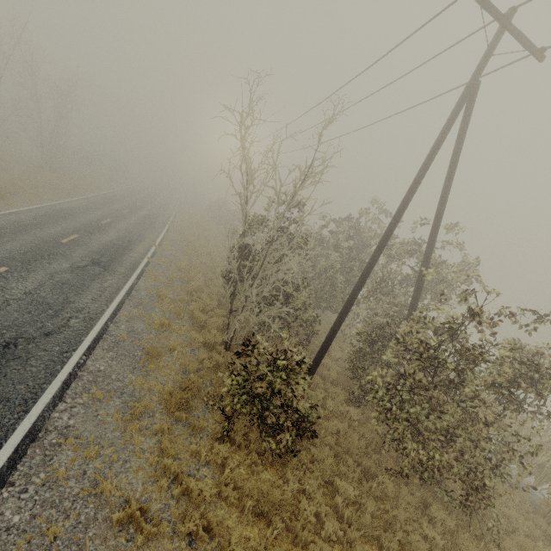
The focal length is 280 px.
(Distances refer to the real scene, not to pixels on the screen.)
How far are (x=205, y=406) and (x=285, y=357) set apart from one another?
111 inches

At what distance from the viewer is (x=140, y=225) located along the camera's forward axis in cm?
2184

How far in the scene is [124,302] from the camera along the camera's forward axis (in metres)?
10.7

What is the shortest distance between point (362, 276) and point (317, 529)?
20.6 feet

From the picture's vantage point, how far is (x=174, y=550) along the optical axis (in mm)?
4426

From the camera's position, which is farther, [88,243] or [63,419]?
[88,243]

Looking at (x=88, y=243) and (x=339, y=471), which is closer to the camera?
(x=339, y=471)

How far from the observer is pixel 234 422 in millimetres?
7180

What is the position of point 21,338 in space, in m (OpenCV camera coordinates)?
(-6.44, 1.60, 6.97)

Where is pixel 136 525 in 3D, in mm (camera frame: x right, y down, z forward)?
(-2251, 4050, 4461)

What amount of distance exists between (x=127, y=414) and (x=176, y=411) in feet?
3.55

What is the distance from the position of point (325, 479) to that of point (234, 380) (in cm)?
323

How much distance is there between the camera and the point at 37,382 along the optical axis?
19.9 ft

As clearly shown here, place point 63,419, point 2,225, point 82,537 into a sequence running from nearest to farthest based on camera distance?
point 82,537 < point 63,419 < point 2,225

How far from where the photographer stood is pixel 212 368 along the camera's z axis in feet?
30.0

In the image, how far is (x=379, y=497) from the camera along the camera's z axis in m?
7.01

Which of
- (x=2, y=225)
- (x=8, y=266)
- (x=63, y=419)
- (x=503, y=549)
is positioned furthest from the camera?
(x=2, y=225)

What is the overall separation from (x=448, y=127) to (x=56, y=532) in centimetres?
1180

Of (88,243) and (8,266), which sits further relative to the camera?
(88,243)
